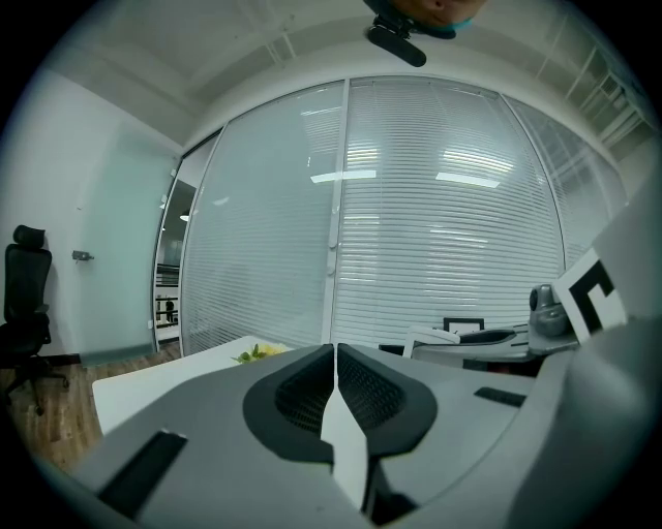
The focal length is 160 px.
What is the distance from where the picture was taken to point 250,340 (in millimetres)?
589

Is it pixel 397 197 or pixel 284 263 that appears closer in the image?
pixel 397 197

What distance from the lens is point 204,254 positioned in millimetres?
796

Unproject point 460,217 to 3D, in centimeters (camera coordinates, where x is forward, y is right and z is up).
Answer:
(47.8, 48.0, 18.1)

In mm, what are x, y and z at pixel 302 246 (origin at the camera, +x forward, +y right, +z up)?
(619, -123, 77)

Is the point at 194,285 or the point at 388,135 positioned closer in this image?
the point at 388,135

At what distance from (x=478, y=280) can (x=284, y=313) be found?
759mm

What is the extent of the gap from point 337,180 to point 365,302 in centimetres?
49.3

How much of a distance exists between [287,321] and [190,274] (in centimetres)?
80.4

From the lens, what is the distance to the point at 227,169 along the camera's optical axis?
0.82 metres

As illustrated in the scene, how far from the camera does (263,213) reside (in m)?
0.69

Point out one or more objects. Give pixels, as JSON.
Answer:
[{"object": "black office chair", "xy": [25, 300]}]

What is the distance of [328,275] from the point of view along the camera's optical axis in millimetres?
560

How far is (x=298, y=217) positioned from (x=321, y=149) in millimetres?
362

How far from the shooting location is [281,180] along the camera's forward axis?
0.68m

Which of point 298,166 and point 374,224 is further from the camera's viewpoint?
point 298,166

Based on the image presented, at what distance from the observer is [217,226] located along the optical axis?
78.0 cm

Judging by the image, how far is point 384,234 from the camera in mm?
549
